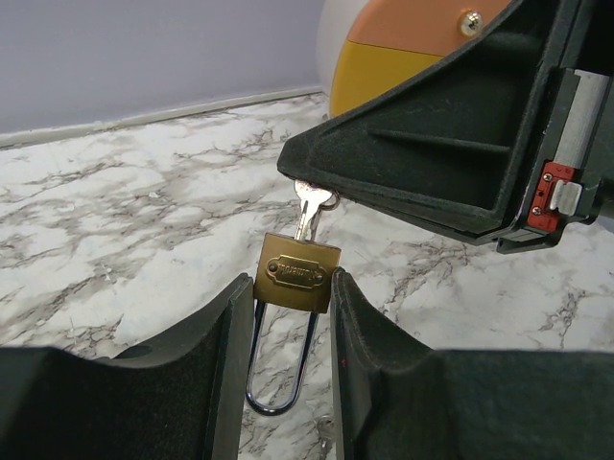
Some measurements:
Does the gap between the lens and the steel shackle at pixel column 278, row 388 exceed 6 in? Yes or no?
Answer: Yes.
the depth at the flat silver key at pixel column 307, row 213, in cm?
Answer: 14.9 cm.
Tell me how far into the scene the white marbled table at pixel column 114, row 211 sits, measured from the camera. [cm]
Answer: 39.5 cm.
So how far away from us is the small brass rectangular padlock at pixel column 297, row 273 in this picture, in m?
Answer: 0.139 m.
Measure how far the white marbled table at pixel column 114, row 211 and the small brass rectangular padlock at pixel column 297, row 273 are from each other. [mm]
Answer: 329 mm.
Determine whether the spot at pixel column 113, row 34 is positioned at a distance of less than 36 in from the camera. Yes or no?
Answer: Yes.
